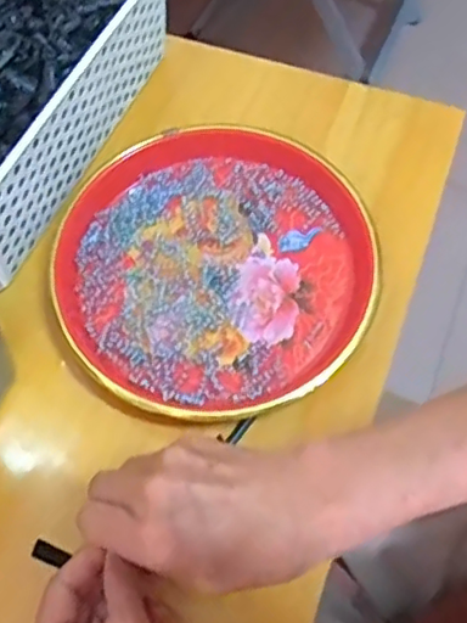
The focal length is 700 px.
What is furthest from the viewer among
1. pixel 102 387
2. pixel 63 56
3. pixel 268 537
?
pixel 63 56

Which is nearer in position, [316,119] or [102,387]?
[102,387]

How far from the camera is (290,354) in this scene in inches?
18.70

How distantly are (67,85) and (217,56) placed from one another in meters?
0.184

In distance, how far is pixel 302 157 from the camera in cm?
51.5

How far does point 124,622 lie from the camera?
347 millimetres

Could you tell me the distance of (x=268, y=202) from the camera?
0.520 m

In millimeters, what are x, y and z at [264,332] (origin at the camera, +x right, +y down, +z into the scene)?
(20, 12, 479)

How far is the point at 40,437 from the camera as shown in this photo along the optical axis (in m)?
0.483

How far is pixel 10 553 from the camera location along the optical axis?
468 millimetres

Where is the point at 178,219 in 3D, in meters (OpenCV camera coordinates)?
(-0.042, -0.069, 0.517)

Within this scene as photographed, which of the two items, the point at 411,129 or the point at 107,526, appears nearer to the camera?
the point at 107,526

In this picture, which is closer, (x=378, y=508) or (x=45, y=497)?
(x=378, y=508)

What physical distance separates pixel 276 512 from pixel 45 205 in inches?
10.85

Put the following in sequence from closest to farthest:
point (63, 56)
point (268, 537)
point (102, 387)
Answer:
point (268, 537), point (102, 387), point (63, 56)

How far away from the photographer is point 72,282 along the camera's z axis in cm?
49.4

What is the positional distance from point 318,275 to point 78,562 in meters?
0.236

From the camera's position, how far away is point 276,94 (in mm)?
575

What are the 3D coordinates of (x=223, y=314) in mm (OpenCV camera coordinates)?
(-8, 0, 485)

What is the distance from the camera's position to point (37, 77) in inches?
19.95

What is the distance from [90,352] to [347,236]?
19.8 cm

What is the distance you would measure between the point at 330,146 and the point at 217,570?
0.329m

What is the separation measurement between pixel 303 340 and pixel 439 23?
94.9 cm
